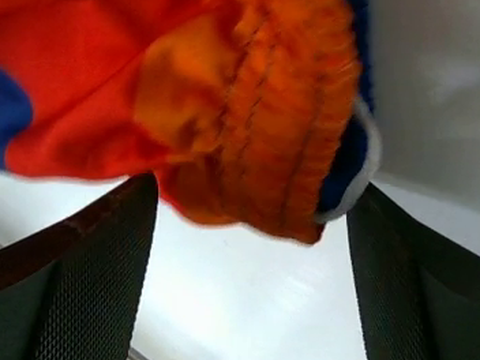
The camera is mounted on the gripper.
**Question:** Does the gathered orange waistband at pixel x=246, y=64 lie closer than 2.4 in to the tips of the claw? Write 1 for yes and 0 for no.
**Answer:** 1

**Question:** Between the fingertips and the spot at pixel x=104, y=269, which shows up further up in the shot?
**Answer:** the fingertips

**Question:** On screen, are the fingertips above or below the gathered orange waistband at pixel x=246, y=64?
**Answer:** below

